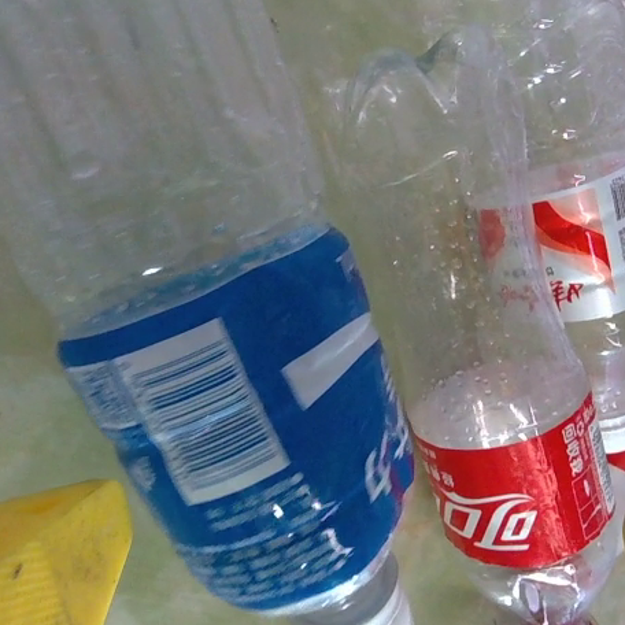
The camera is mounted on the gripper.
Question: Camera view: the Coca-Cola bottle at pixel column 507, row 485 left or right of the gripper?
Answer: right

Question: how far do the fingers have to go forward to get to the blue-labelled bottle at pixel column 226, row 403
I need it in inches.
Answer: roughly 0.3 in

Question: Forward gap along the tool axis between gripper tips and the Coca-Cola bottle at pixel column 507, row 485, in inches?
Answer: roughly 1.9 in

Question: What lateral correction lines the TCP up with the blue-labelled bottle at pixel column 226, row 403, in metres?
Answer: 0.028 m to the left

